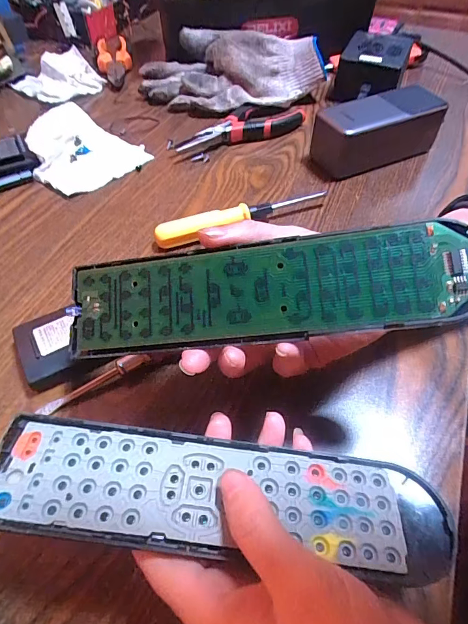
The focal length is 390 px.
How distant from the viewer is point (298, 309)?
7.03 inches

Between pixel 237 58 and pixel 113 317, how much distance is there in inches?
15.99

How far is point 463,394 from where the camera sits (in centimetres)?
25.3

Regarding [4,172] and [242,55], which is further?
[242,55]

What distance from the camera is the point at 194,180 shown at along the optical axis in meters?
0.397

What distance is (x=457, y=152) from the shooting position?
0.429m

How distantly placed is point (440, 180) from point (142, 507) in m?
0.404

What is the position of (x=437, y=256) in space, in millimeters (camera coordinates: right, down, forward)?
(87, -24, 168)

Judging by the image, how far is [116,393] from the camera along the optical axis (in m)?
0.252

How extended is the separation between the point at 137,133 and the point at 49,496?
0.396 metres

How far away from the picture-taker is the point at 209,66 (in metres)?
0.508

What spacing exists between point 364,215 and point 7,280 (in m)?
0.311

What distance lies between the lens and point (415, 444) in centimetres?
23.6

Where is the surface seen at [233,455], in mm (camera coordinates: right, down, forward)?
(0, 67, 184)

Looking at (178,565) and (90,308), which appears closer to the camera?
(178,565)

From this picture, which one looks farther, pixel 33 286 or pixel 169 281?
pixel 33 286

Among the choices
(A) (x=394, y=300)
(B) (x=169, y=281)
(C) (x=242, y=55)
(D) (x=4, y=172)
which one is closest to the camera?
(A) (x=394, y=300)

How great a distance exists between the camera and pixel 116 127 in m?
0.459

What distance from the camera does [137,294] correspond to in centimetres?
19.8

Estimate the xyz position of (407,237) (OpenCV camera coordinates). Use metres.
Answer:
(0.076, -0.033, 0.172)

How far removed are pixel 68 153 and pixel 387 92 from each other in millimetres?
337

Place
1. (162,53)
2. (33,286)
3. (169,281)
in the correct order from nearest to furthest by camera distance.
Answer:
(169,281) → (33,286) → (162,53)

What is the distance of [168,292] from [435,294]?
121 millimetres
